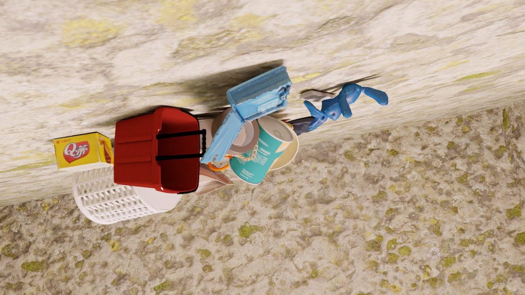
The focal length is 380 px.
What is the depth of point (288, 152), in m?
0.979
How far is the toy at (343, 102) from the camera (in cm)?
74.4
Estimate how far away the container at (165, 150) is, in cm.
64.6
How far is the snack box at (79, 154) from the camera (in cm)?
75.7
